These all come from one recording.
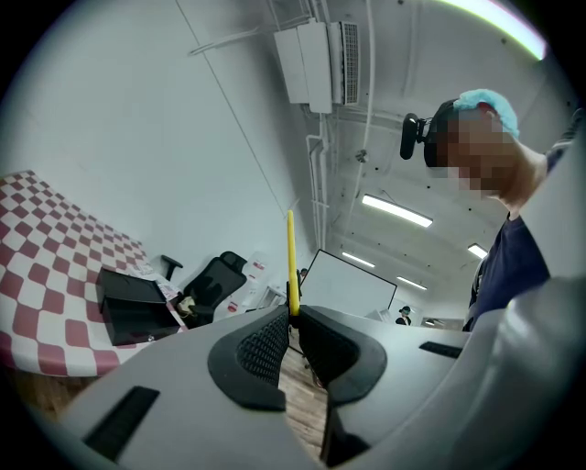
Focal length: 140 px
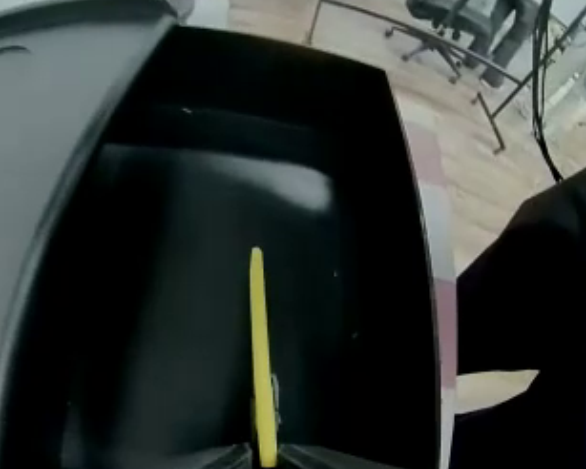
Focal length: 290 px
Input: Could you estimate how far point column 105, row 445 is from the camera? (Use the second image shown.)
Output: 0.08 meters
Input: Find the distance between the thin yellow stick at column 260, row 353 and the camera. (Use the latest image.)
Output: 0.11 meters
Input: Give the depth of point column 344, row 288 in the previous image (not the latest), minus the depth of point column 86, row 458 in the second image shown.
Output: 1.52 meters
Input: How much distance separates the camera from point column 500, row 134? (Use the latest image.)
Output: 1.68 meters
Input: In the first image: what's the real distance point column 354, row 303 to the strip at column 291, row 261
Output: 1.77 meters
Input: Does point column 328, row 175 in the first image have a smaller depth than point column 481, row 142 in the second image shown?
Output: no
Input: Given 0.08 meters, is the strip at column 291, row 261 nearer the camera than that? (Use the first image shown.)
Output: no
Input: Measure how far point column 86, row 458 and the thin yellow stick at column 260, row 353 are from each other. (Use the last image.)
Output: 0.09 meters
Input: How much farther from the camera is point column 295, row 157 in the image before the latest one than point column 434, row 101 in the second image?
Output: 0.50 meters
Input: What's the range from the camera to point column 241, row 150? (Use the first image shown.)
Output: 1.29 meters
